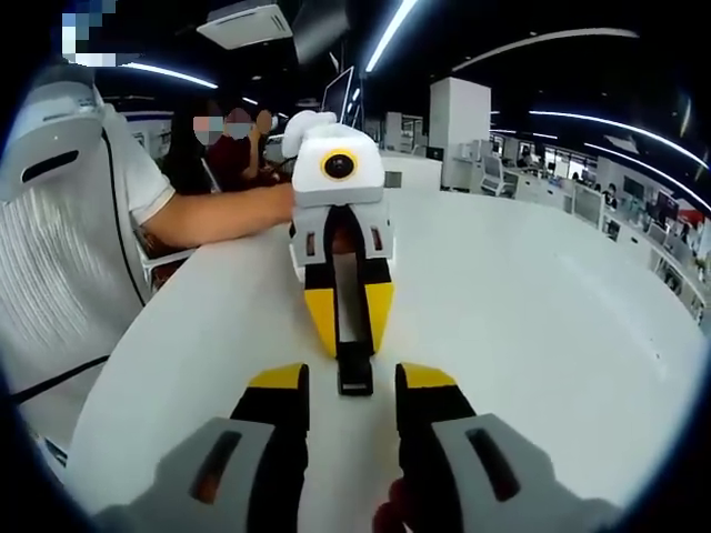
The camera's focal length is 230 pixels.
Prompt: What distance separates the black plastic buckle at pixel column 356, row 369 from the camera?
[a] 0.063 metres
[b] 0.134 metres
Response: b

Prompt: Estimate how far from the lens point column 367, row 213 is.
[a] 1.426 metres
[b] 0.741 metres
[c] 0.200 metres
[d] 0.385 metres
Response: c

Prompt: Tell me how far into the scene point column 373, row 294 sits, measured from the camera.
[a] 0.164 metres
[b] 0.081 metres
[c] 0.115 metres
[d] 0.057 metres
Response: a

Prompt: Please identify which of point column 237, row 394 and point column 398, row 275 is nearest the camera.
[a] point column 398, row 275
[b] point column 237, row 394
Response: b

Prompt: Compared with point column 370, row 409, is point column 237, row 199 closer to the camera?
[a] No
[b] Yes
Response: a

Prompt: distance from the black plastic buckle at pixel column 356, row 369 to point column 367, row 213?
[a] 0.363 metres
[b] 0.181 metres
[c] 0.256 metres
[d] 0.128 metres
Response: d

